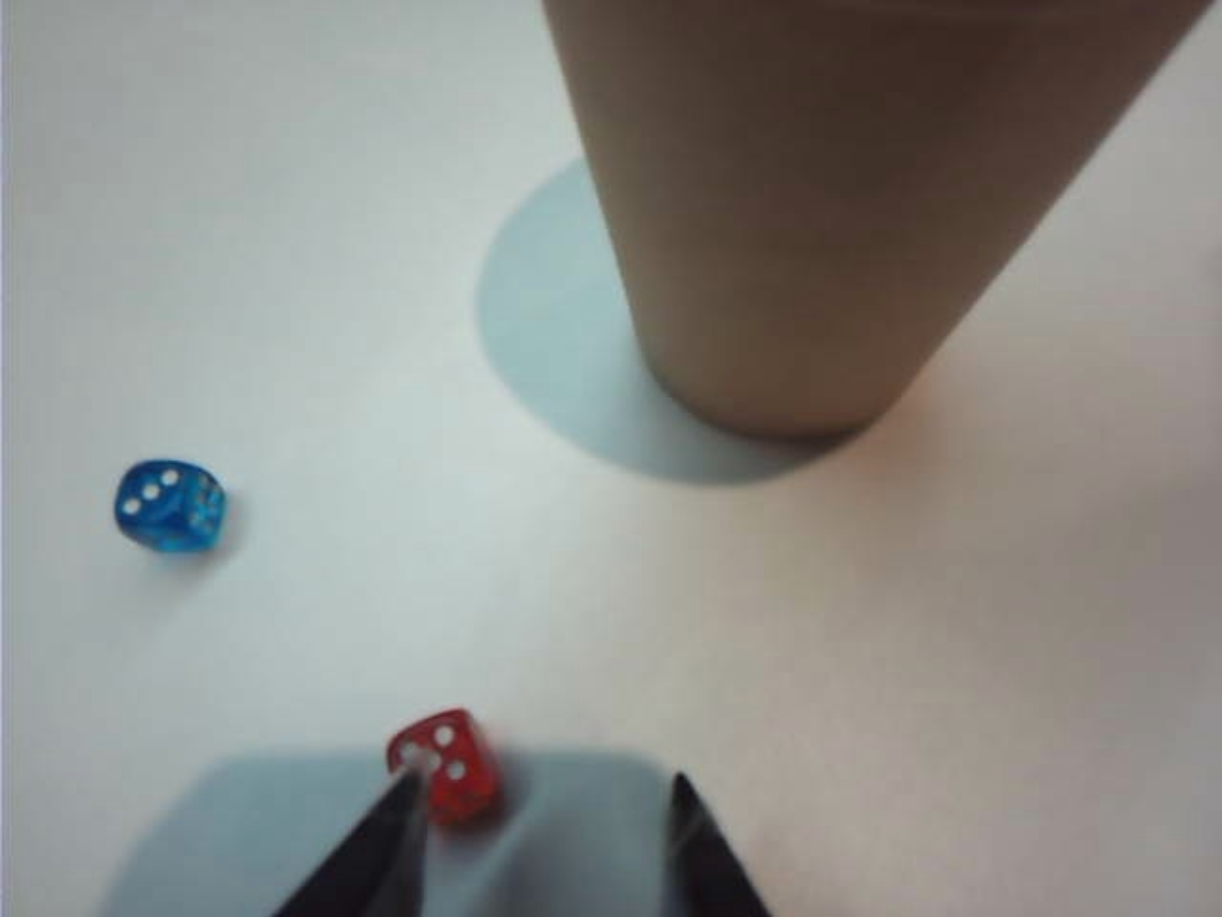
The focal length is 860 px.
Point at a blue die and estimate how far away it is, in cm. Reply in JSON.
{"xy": [167, 501], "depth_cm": 13.2}
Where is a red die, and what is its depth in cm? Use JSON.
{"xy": [464, 788], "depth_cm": 11.5}
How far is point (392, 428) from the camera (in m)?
0.150
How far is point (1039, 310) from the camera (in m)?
0.154
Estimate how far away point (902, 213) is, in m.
0.083
